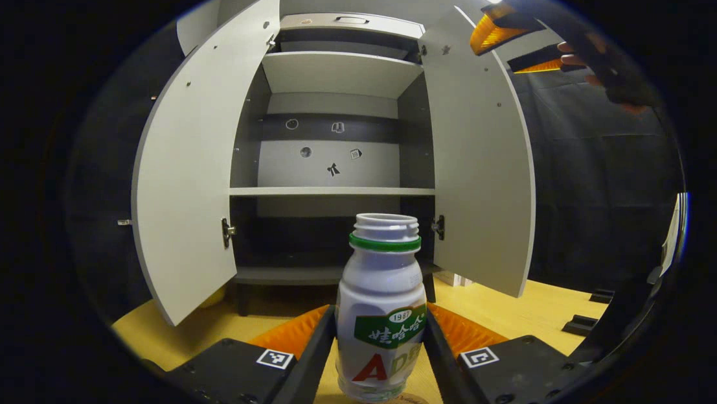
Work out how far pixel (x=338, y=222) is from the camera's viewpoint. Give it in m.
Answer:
Approximately 0.661 metres.
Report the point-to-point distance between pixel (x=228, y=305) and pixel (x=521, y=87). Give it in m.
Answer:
Approximately 2.080 metres.
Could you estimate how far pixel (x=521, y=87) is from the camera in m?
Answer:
Approximately 0.942 metres.
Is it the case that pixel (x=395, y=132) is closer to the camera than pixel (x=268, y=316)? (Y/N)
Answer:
N.
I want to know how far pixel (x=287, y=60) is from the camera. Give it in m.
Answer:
Approximately 0.461 metres.
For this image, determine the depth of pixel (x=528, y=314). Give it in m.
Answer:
Approximately 0.302 metres.
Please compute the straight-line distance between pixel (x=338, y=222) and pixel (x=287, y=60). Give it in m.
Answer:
Approximately 0.616 metres.
